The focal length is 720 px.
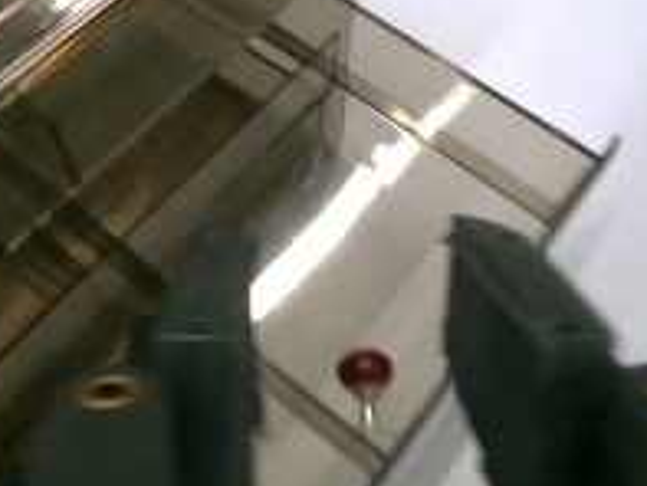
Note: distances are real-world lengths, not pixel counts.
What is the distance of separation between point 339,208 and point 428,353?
0.05 meters

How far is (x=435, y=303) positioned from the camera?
0.20 metres

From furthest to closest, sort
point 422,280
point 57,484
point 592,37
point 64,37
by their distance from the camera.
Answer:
point 592,37
point 422,280
point 64,37
point 57,484

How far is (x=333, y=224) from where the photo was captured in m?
0.20

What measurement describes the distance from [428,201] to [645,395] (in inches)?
5.68

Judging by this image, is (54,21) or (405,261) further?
(405,261)

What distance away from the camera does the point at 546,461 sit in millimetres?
76

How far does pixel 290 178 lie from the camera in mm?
208

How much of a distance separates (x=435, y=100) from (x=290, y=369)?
0.250 feet

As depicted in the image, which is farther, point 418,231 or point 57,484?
point 418,231

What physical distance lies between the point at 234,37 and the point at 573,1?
16.3cm

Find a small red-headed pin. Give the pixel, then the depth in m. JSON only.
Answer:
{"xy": [366, 372], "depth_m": 0.140}

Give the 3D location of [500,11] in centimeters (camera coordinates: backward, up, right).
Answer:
(-25.1, 8.0, 6.1)

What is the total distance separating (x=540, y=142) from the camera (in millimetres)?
150

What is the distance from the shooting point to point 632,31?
249mm

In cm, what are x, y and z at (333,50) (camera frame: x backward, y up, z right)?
(-16.6, 4.5, 0.2)

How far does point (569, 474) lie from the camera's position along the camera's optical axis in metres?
0.08

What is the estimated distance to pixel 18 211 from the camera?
0.11 meters
